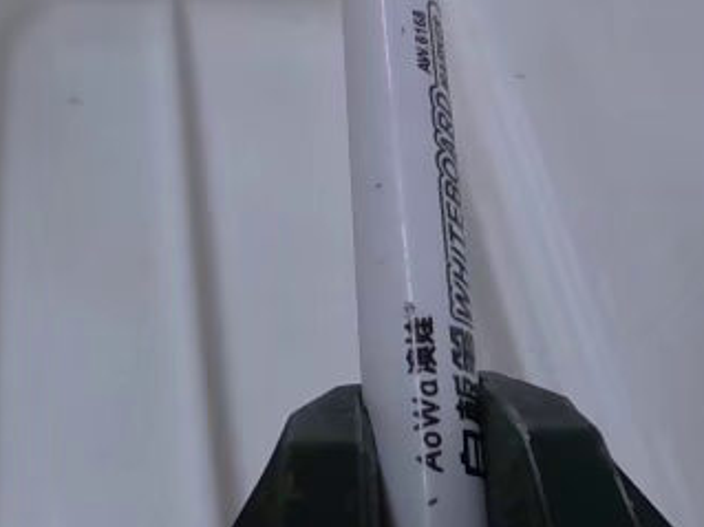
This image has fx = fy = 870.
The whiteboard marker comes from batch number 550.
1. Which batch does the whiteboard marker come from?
Batch number 550
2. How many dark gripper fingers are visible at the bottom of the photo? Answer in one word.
Two
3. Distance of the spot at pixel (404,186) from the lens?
10.0 cm
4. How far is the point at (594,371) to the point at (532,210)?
3.4 cm
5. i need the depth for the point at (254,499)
7.2 cm
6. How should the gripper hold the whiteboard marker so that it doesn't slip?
Firmly but gently around the barrel
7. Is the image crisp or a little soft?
The image is a little soft, though the larger printed text is still readable.
